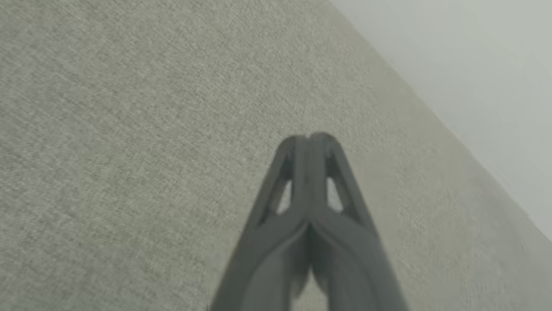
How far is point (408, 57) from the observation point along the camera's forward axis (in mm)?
666

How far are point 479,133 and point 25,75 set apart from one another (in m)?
0.697

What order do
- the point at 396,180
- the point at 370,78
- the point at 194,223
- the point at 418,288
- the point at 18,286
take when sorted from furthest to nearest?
the point at 370,78 > the point at 396,180 > the point at 418,288 > the point at 194,223 > the point at 18,286

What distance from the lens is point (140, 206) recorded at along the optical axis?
0.649 feet

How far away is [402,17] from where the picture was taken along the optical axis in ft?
2.041

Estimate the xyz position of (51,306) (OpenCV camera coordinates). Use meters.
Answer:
(-0.071, 0.047, 0.165)

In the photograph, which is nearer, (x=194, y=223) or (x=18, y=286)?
(x=18, y=286)

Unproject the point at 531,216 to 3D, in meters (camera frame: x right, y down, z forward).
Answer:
(0.472, 0.114, 0.861)

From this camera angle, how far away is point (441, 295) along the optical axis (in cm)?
32.3

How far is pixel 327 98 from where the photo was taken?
333mm

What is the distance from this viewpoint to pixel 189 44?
255mm

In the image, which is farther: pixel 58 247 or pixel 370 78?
pixel 370 78

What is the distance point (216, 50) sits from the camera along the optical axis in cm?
26.8

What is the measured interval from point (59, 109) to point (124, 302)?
75 millimetres

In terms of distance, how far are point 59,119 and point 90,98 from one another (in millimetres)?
17

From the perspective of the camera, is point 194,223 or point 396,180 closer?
point 194,223

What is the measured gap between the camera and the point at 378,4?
0.615m

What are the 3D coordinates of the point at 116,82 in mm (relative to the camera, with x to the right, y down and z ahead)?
(-68, -32, 213)

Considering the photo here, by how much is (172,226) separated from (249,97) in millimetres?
94

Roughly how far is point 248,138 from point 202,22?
0.072 metres

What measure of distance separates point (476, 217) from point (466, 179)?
0.043 meters

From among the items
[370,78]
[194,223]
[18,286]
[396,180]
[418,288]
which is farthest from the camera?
[370,78]

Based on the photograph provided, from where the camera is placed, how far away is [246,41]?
29.3cm
